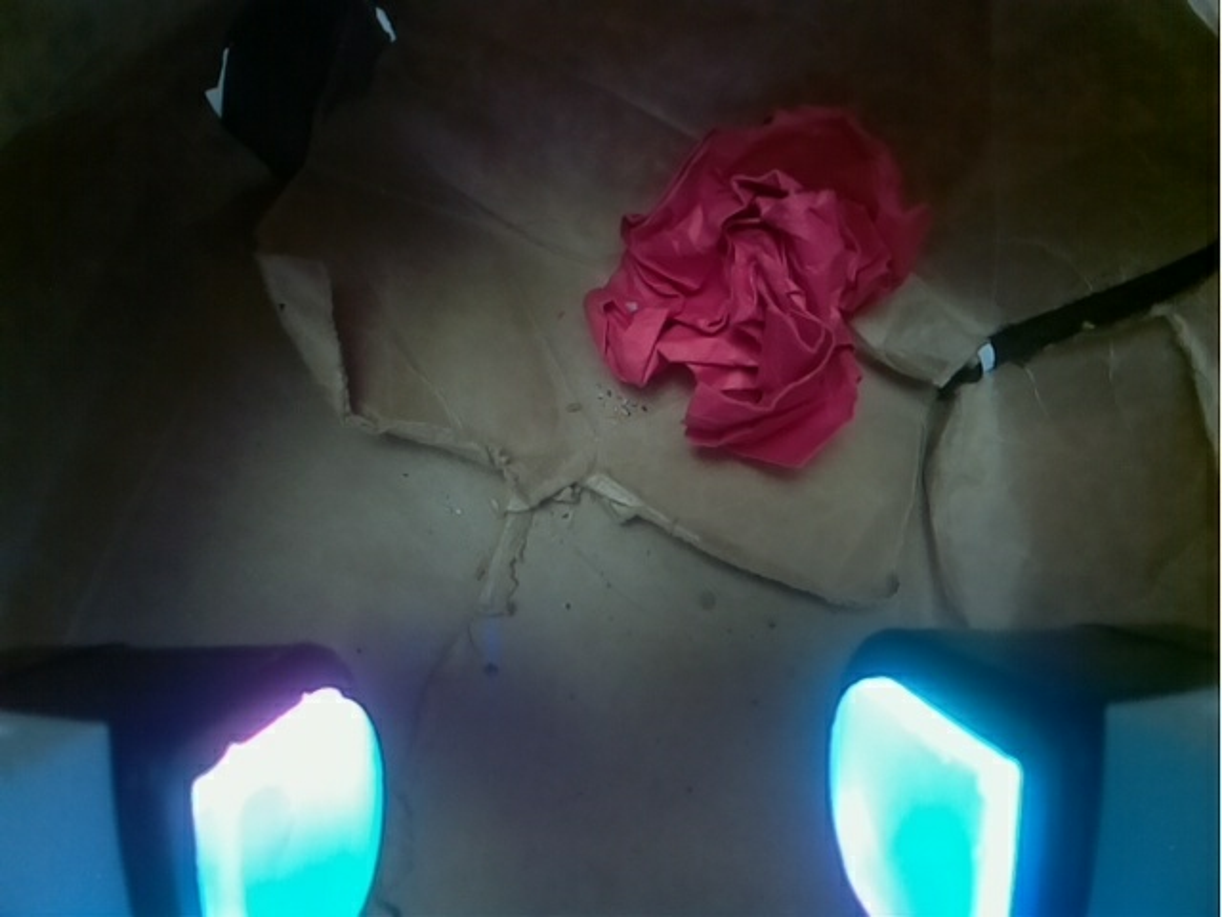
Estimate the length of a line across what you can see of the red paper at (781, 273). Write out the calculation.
Actual span ≈ 5.3 cm
Endpoints: (689, 368), (892, 160)
Apparent span = √((892 − 689)² + (368 − 160)²) = 291 px
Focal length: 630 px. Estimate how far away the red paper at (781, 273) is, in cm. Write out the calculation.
Distance from the camera = focal length × actual span / apparent span = 630 × 5.3 / 291 = 11.5 cm
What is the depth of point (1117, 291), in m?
0.11
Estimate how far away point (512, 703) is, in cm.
12.2
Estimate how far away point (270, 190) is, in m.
0.13
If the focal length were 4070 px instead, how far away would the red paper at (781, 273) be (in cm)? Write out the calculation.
Distance from the camera = focal length × actual span / apparent span = 4070 × 5.3 / 291 = 74.1 cm
